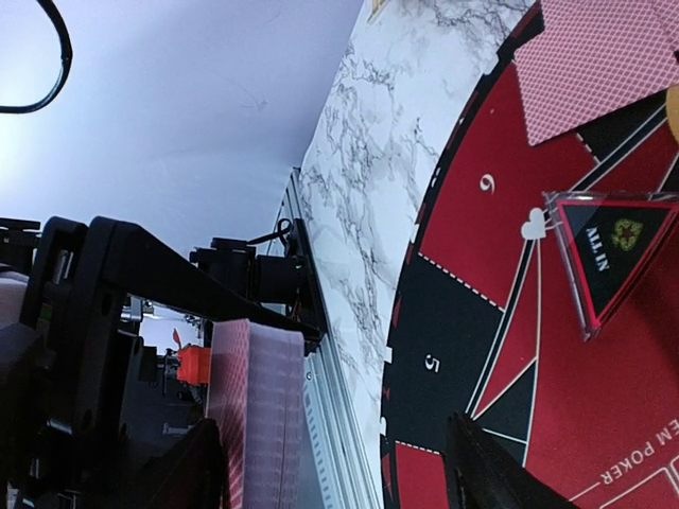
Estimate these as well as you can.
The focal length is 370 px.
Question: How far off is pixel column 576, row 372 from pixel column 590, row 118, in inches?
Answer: Best guess: 4.4 inches.

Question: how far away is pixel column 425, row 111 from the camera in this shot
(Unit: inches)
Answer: It's 10.3 inches away.

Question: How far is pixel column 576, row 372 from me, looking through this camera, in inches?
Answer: Pixel column 576, row 372 sits about 5.0 inches away.

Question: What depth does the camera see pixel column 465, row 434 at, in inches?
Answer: I'd estimate 3.2 inches.

